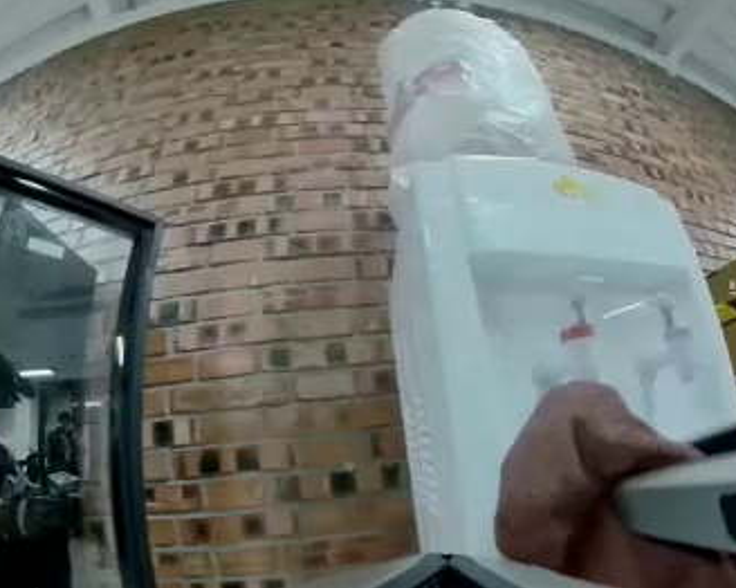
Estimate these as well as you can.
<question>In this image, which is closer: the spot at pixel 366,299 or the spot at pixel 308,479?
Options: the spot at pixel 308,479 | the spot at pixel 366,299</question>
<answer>the spot at pixel 308,479</answer>
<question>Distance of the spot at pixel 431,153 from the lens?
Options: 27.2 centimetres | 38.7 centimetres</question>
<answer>38.7 centimetres</answer>
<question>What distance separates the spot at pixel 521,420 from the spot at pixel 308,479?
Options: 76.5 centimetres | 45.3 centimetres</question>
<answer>45.3 centimetres</answer>
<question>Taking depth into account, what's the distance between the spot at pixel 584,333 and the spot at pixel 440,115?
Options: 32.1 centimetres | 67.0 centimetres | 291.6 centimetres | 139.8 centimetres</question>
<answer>32.1 centimetres</answer>
